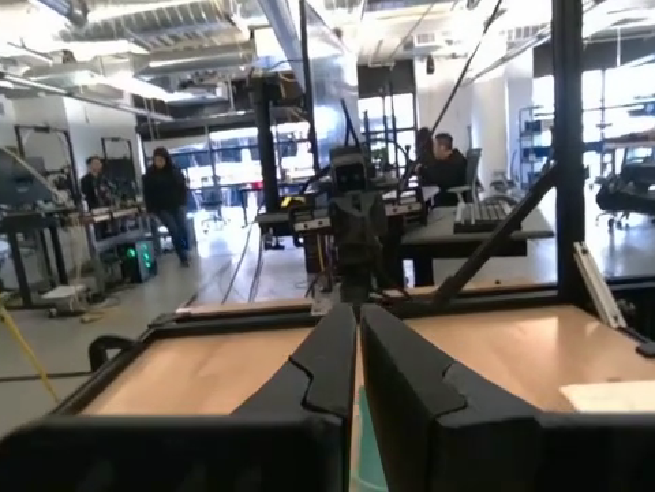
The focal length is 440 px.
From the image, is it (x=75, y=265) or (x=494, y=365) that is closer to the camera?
(x=494, y=365)

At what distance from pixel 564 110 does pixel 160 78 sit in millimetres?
5316

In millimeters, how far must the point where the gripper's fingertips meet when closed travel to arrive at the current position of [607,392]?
475

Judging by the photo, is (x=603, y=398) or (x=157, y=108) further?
(x=157, y=108)

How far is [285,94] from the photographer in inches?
55.08

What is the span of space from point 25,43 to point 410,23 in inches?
151.62

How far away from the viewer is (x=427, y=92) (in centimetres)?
497.8

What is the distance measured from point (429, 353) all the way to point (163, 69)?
5572 mm

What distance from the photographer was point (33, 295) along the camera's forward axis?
4.127 meters

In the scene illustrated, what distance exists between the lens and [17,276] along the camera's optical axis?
4047mm

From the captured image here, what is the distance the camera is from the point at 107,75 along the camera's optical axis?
4852mm

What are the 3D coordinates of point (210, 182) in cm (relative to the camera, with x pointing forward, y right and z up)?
(508.1, -135.0, 73.2)

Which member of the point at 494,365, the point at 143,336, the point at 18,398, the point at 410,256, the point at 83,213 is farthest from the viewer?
the point at 83,213

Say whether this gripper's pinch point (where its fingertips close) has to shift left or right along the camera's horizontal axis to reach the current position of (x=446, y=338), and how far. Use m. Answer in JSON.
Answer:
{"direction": "right", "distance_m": 0.170}

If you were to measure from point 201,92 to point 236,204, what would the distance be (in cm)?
141.5

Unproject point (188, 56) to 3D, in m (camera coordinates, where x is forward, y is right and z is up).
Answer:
(4.841, -1.531, 2.085)

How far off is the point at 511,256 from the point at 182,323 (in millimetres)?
759

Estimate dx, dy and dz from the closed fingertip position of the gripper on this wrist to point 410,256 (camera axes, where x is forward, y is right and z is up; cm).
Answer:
(105.1, 20.7, -0.7)

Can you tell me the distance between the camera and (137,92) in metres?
5.018

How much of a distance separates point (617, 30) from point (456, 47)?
1.617 metres

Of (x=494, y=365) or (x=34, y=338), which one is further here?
(x=34, y=338)

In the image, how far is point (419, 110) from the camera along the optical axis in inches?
195.93

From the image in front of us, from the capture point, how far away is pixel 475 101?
4.744m

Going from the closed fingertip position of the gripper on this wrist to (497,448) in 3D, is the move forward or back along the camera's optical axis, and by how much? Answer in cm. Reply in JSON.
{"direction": "back", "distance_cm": 6.6}

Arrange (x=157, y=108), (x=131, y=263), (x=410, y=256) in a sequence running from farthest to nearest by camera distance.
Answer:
(x=157, y=108) → (x=131, y=263) → (x=410, y=256)

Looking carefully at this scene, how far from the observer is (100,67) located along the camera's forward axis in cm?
479.9

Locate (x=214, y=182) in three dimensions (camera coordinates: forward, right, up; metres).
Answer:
(5.043, -1.292, 0.726)
